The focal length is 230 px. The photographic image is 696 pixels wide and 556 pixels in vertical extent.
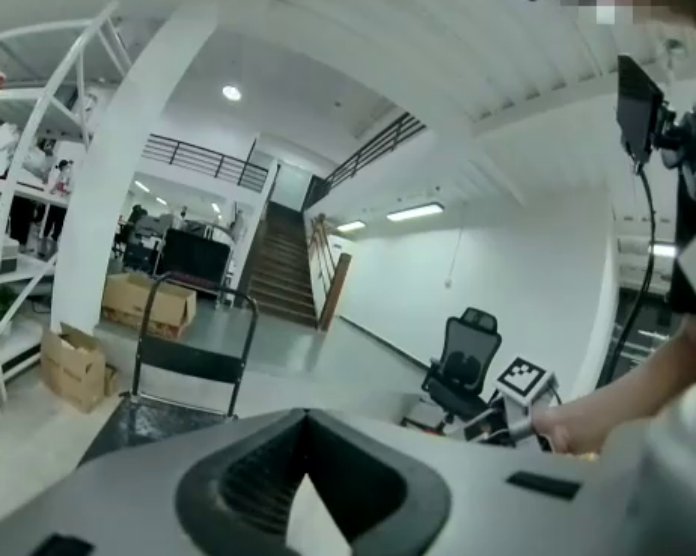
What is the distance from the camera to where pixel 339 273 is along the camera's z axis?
3578 millimetres

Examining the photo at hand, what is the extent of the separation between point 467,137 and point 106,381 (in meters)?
3.292

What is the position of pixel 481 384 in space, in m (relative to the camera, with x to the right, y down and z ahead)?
(1.179, 0.888, 1.755)

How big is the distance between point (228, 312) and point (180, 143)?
259.69 inches

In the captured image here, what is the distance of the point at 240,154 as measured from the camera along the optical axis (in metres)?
6.473

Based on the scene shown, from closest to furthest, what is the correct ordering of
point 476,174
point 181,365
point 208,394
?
point 181,365
point 208,394
point 476,174

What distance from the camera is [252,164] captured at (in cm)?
649.5

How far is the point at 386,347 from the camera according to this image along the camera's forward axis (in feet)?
12.733

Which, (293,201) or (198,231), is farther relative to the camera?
(293,201)

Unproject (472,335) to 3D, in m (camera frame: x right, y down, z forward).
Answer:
(1.103, 0.481, 1.895)

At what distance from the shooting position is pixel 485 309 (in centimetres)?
266.4

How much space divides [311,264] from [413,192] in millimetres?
2577

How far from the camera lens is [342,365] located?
2.191 meters

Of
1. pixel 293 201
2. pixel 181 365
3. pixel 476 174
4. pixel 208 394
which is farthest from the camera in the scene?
pixel 293 201

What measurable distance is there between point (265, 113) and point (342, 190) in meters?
3.961

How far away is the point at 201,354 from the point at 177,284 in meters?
1.916

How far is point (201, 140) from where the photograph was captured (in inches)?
223.63

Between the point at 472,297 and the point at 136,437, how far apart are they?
134.75 inches

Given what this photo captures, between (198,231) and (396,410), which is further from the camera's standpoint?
(198,231)

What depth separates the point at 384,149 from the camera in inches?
147.12

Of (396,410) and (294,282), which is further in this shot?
(294,282)

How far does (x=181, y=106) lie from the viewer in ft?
16.216

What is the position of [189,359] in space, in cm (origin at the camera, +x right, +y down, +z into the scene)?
(-70.8, 36.3, 82.8)
